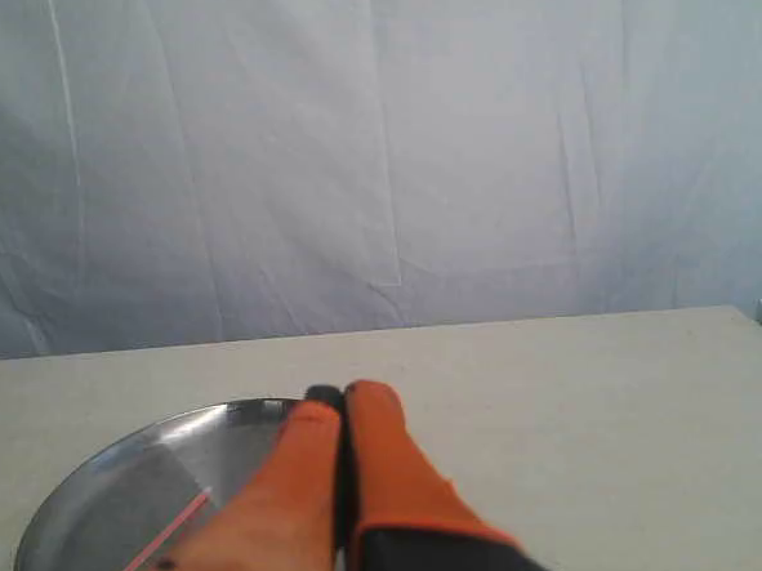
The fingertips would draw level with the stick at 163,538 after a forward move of twenty-four centimetres.
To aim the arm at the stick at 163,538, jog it twelve centimetres to the left and twenty-six centimetres down.
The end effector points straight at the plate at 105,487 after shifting eighteen centimetres to the left and twenty-six centimetres down.
